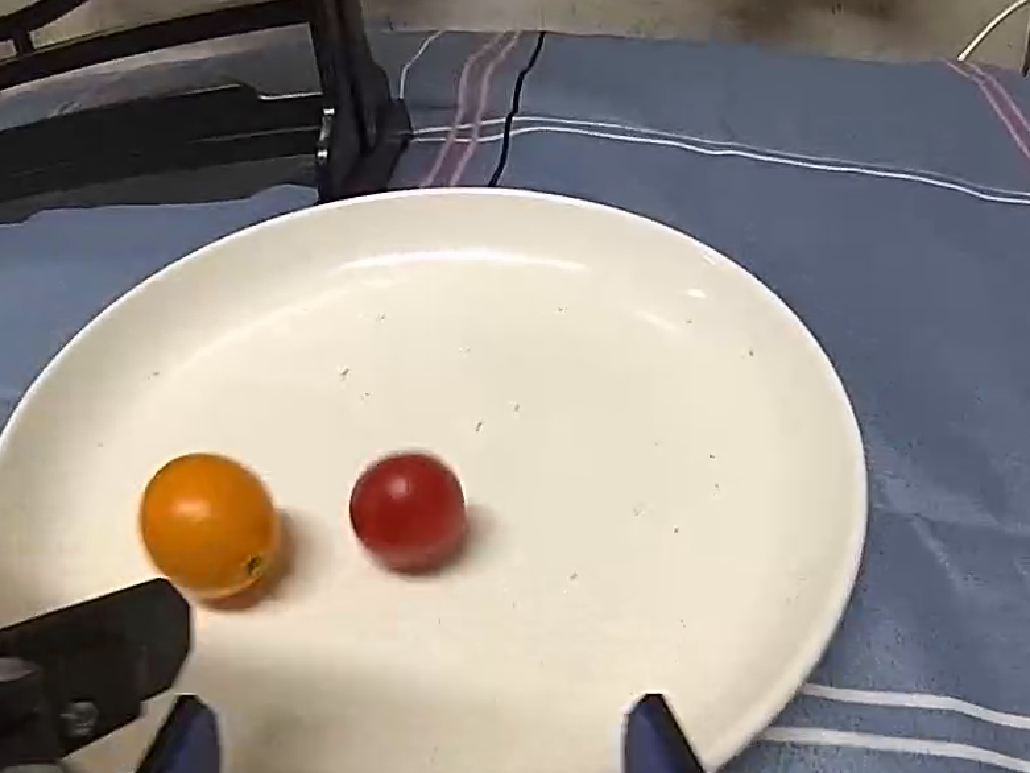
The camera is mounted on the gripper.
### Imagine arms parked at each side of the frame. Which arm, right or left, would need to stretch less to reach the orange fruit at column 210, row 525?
left

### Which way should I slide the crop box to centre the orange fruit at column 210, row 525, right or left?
left

